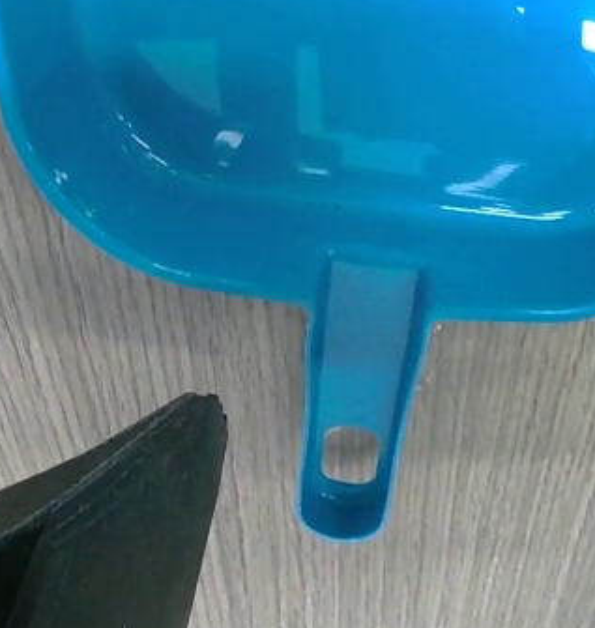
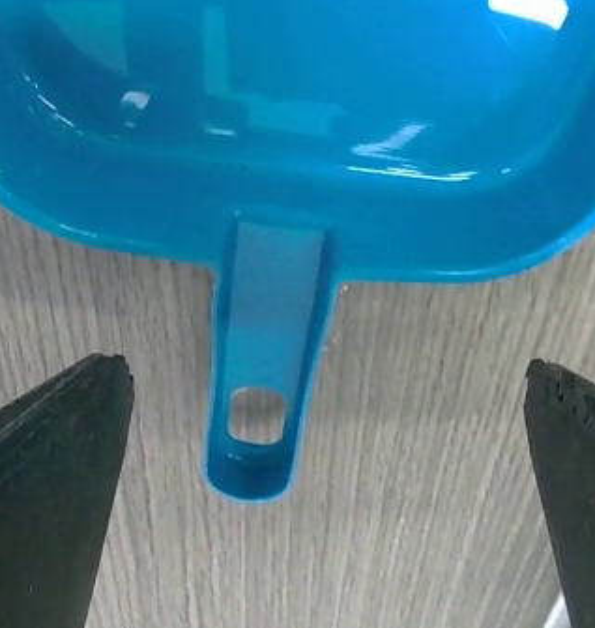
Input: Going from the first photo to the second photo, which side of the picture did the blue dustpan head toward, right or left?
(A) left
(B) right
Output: (A) left
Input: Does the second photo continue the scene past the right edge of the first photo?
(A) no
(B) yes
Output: (B) yes
